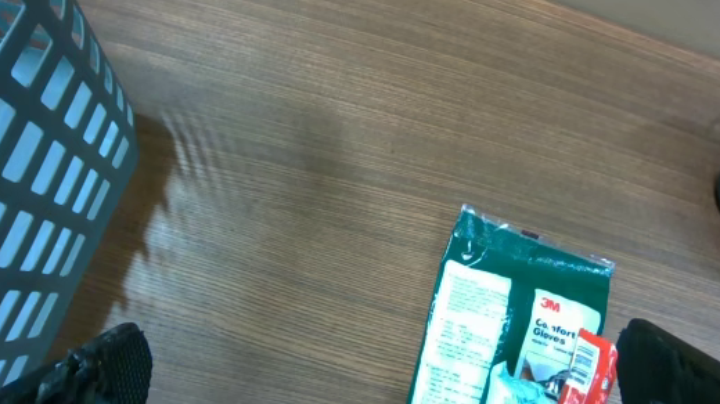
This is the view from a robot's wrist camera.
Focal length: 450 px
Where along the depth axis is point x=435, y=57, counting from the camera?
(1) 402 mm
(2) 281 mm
(1)
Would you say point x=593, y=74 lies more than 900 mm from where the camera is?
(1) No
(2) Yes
(1)
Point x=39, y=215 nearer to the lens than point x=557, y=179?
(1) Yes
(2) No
(1)
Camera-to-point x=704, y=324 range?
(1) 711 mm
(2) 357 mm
(2)
